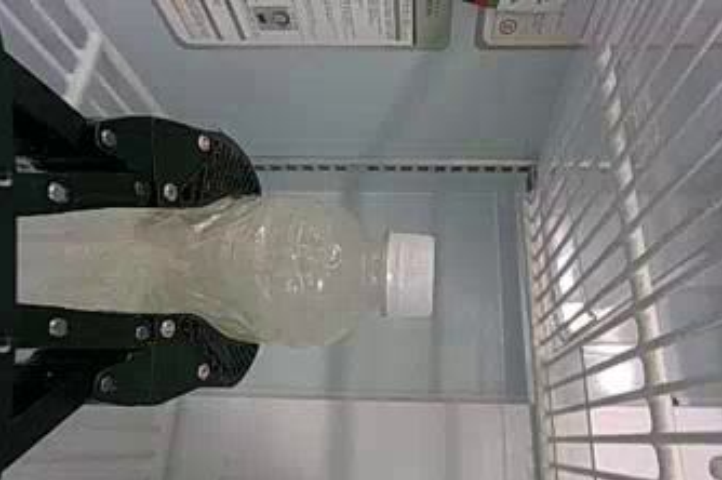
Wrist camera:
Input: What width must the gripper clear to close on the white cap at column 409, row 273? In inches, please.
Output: 0.7 inches
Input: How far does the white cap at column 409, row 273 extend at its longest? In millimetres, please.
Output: 29 millimetres
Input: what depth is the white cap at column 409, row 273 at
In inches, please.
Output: 6.5 inches
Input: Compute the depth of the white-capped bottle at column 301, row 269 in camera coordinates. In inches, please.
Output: 5.9 inches
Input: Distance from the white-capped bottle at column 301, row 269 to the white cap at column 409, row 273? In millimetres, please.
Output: 37 millimetres
